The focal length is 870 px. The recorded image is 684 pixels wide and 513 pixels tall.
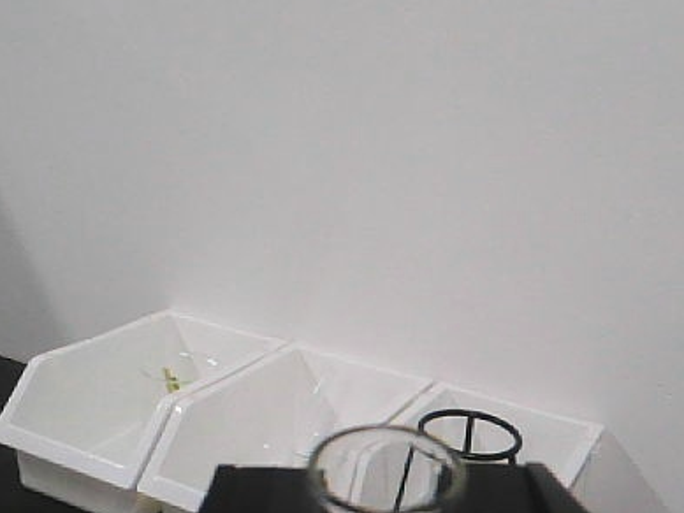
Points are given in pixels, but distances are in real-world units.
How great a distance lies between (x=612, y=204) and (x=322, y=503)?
0.66 metres

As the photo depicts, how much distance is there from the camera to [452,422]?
713mm

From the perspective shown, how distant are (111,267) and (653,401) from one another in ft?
1.95

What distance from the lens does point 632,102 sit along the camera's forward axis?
694 mm

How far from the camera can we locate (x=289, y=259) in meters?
0.87

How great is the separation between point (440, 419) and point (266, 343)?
0.25 meters

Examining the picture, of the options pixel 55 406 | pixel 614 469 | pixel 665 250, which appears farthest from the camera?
pixel 55 406

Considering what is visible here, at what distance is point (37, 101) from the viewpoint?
98.7 cm

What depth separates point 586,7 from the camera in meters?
0.70

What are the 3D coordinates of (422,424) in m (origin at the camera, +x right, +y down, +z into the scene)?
(0.064, 0.134, 0.682)

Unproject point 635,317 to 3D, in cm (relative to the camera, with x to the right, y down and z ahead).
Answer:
(24.7, 5.1, 71.9)

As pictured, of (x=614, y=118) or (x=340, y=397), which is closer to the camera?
(x=614, y=118)

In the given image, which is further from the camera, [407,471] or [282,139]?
[282,139]

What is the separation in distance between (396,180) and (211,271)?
238 millimetres

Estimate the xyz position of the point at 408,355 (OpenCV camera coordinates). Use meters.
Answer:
(0.064, 0.096, 0.828)

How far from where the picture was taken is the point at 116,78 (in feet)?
3.05

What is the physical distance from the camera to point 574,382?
0.75 metres

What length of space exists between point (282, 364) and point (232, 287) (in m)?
0.11

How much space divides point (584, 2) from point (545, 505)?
0.67 meters

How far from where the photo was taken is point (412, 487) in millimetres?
110

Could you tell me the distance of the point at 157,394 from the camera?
930mm

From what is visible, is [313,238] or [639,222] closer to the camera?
[639,222]

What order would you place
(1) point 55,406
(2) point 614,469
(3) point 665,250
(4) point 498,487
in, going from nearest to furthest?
(4) point 498,487
(3) point 665,250
(2) point 614,469
(1) point 55,406
